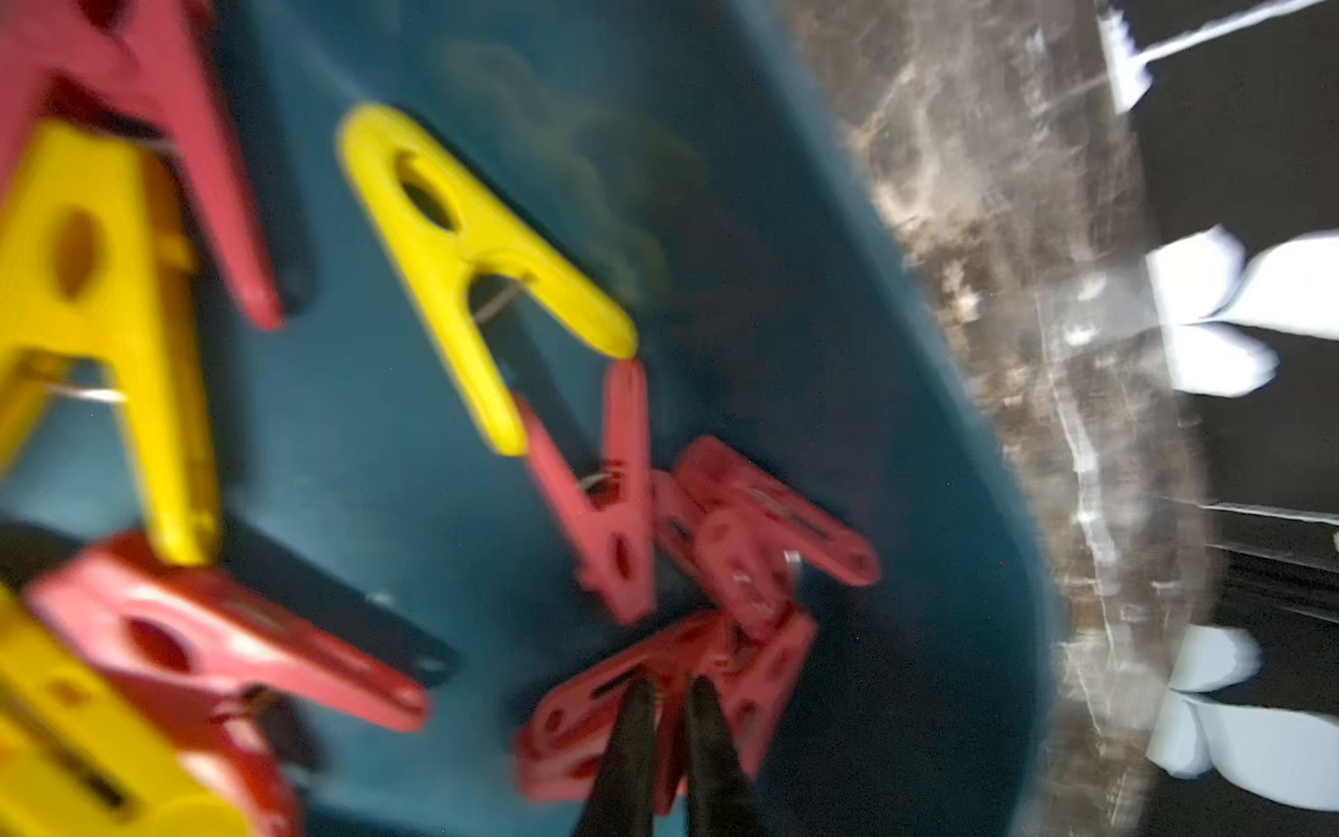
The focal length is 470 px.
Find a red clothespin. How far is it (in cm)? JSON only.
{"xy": [607, 518], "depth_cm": 10.3}
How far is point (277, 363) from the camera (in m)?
0.080
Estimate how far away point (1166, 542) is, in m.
0.349
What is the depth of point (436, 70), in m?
0.079
